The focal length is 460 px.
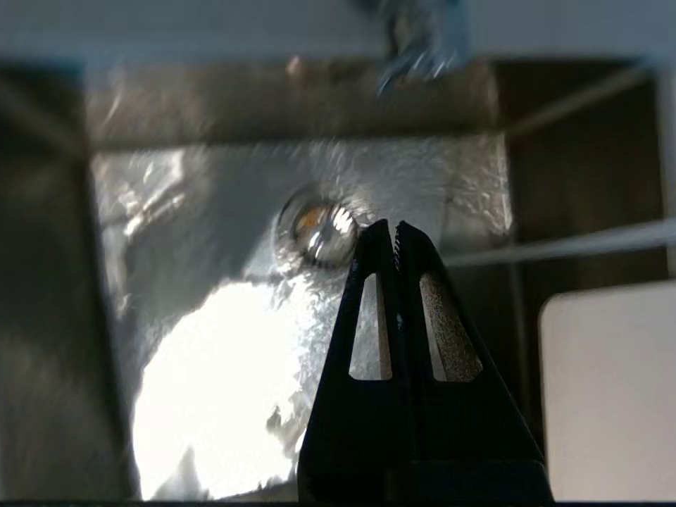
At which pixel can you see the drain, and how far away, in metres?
[318, 232], 0.537 metres

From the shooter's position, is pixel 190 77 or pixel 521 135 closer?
pixel 190 77

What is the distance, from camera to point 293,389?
50.8 cm

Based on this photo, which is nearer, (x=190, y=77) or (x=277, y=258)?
(x=190, y=77)

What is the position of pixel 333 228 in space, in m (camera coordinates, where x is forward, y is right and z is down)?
(0.542, -0.005, -0.029)

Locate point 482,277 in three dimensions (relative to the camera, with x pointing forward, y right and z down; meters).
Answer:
(0.558, 0.179, 0.030)

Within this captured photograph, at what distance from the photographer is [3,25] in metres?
0.28

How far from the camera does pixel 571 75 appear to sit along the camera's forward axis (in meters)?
0.42

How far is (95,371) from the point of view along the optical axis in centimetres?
44.8

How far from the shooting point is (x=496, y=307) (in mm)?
556

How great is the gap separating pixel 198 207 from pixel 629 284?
449mm

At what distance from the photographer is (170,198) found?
19.73 inches

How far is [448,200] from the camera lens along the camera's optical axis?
569 millimetres

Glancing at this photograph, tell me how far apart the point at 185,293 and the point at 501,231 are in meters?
0.38

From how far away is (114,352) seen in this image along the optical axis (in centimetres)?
46.7

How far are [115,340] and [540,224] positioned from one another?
0.47 meters

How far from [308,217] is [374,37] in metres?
0.28

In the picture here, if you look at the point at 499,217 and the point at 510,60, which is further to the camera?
the point at 499,217
